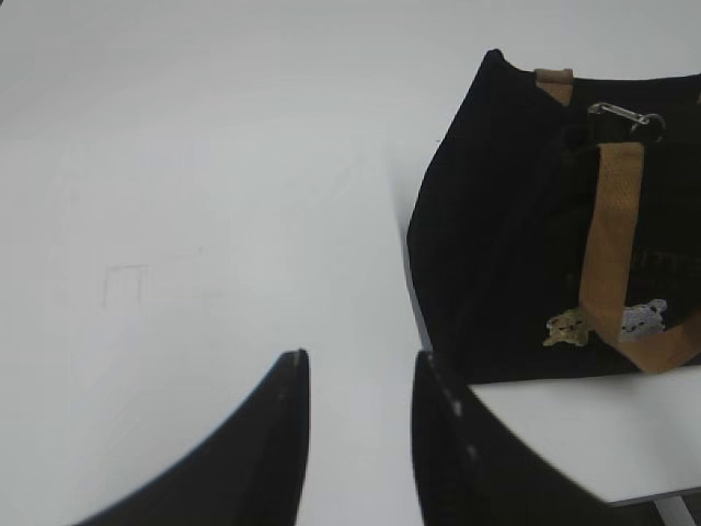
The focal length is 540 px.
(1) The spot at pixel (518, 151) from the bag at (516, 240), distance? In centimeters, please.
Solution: They're about 3.3 cm apart.
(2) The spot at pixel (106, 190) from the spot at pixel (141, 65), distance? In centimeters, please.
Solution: They're about 13.8 cm apart.
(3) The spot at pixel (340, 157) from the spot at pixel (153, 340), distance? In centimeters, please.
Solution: They're about 15.9 cm apart.
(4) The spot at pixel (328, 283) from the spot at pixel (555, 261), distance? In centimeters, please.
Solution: They're about 11.3 cm apart.
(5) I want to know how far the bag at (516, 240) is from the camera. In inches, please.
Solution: About 7.4 in.
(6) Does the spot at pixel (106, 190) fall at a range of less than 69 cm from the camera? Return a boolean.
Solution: True
